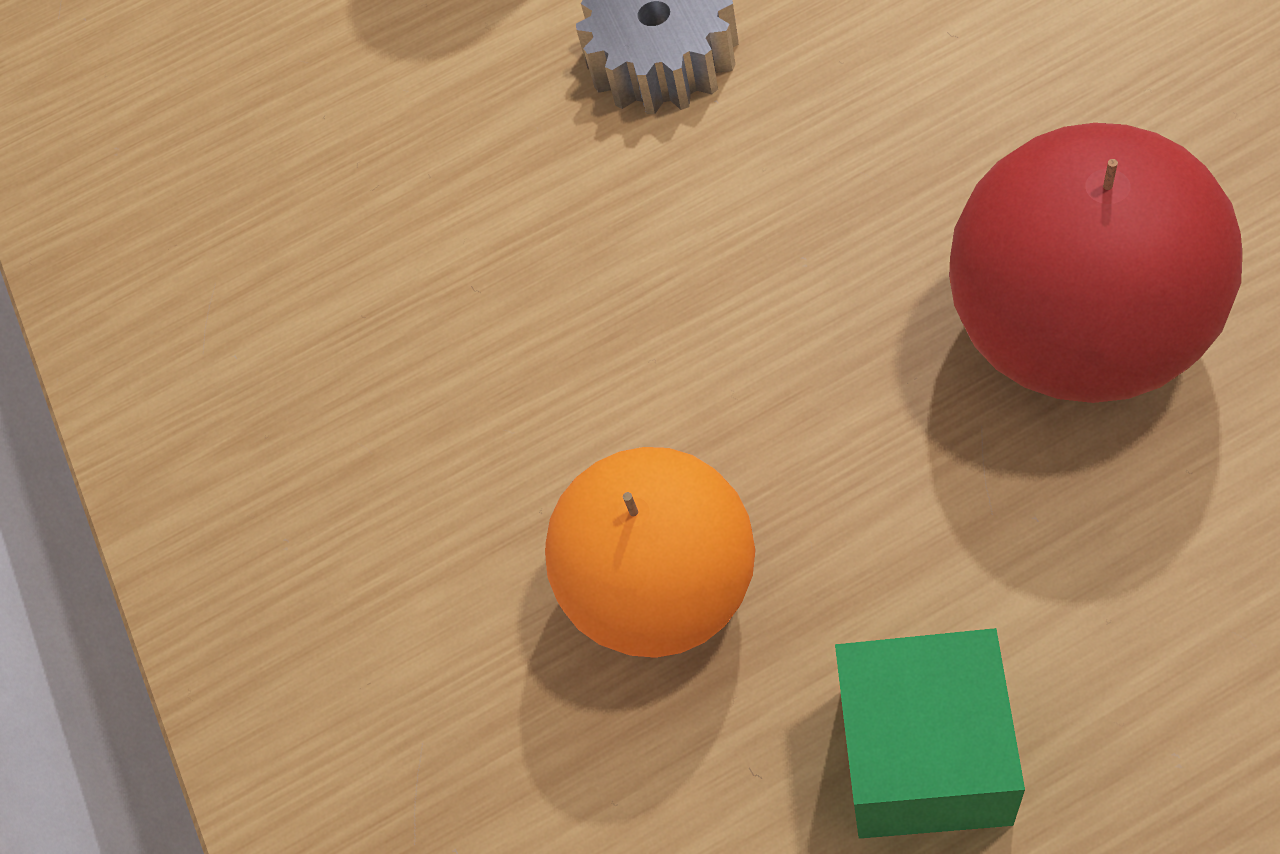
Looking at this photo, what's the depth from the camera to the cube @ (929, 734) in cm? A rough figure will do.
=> About 35 cm
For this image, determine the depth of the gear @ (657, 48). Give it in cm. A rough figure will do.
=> About 50 cm
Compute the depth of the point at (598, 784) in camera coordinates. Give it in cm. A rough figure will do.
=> About 40 cm
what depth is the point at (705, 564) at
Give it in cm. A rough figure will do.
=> About 38 cm
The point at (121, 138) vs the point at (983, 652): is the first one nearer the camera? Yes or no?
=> No
